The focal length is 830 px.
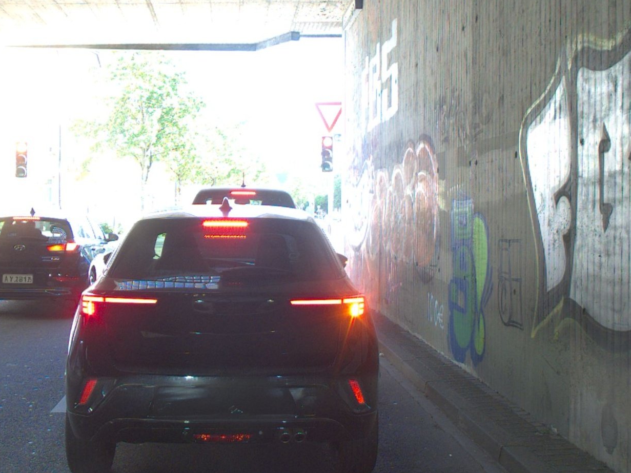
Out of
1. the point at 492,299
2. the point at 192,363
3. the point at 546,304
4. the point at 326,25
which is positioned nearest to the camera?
the point at 192,363

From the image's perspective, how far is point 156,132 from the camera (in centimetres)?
5327

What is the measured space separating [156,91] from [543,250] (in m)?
49.3

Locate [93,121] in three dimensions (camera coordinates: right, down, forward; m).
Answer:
(-15.29, -7.58, 56.06)

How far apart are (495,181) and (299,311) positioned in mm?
3034

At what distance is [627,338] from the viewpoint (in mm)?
4765

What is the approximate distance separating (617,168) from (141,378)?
9.49 ft

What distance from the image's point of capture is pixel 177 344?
169 inches

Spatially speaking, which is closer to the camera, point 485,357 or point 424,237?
point 485,357

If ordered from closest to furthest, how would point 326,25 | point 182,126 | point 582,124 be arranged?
point 582,124, point 326,25, point 182,126

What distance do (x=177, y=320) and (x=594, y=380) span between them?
2620mm

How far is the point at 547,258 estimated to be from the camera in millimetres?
5892

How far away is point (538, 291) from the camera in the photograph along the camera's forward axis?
610 cm

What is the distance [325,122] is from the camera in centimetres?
1968

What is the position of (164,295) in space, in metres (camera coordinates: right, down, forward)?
(-0.77, 0.29, 4.23)

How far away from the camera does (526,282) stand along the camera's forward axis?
20.8 ft

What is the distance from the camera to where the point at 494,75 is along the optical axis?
6971 mm

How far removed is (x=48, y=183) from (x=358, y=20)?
47.1 m

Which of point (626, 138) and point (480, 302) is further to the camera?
point (480, 302)

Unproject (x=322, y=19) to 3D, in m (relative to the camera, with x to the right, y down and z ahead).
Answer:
(0.13, -3.86, 15.41)

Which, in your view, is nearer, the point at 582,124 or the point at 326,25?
the point at 582,124

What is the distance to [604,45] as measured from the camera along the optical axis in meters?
5.00

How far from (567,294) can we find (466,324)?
7.47 ft
